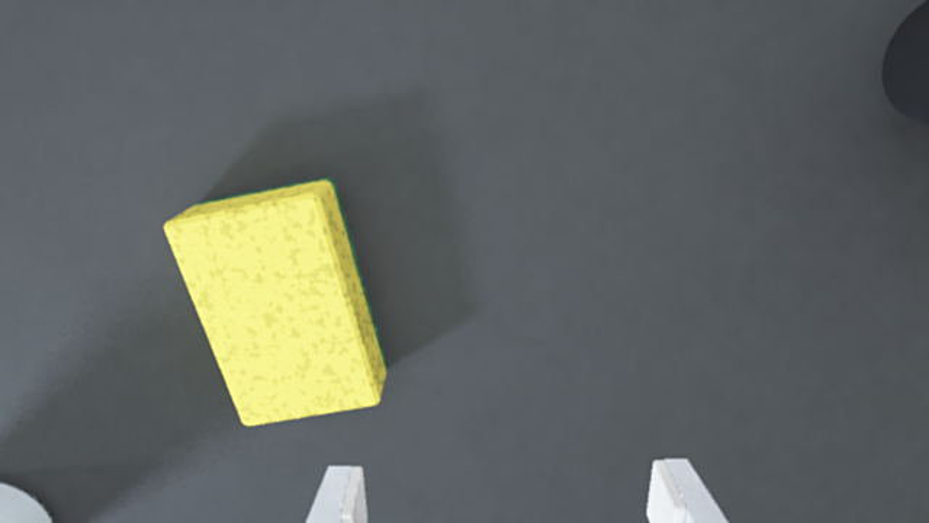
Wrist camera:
left or right to line up w/ the surface at x=257, y=406? -> Left
In this wrist-cam shot, is the sponge right of the fingers? -> Nope
My fingers vs the surface at x=462, y=337: how far apart, left to right? Measure in cm. -> 1.0 centimetres left
